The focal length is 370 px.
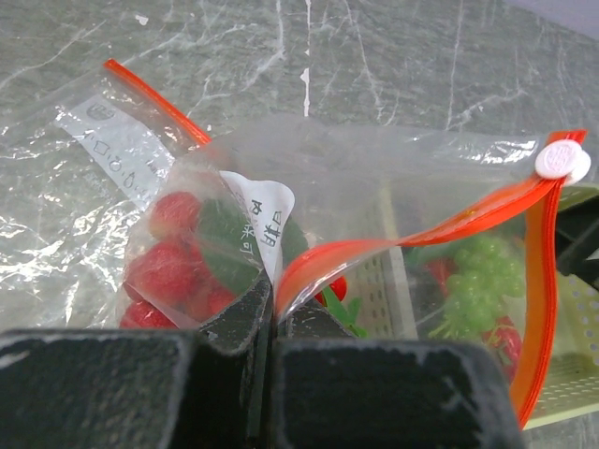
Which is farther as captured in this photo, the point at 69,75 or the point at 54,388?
the point at 69,75

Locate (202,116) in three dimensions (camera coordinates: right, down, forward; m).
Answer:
(-0.093, -0.108, 0.355)

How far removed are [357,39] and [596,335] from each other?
1.459 feet

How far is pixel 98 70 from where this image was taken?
33.2 centimetres

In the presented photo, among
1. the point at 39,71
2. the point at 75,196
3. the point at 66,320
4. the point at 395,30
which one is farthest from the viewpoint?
the point at 395,30

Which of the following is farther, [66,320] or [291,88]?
[291,88]

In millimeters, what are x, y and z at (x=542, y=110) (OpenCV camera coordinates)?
(375, -179, 558)

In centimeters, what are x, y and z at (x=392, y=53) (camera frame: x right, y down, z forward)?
(12.4, -22.8, 47.9)

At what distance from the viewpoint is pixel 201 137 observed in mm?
330

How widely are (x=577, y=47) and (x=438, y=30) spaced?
0.332m

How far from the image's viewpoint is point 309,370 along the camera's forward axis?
0.033 meters

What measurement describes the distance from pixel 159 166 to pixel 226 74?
132 mm

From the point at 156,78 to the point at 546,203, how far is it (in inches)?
13.44

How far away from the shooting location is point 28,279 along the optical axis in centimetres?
26.0

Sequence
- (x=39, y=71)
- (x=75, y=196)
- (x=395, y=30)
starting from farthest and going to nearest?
(x=395, y=30) > (x=39, y=71) > (x=75, y=196)

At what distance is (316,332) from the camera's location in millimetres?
82

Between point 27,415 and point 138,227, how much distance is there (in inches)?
11.14

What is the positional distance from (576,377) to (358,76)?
41.9 centimetres

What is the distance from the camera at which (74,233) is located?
0.919ft

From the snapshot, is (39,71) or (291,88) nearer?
(39,71)

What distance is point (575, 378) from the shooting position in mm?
390

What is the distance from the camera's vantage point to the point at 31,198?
278mm

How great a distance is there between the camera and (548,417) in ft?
0.915
